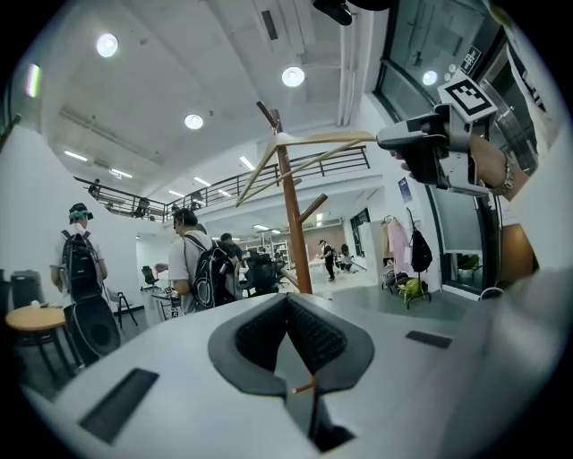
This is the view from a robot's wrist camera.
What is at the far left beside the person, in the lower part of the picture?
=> It is a round wooden-topped table.
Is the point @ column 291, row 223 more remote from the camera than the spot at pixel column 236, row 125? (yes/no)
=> no
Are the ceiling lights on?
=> Yes, they are on.
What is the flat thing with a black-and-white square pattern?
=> A fiducial marker
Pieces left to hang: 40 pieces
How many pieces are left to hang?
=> 40 pieces
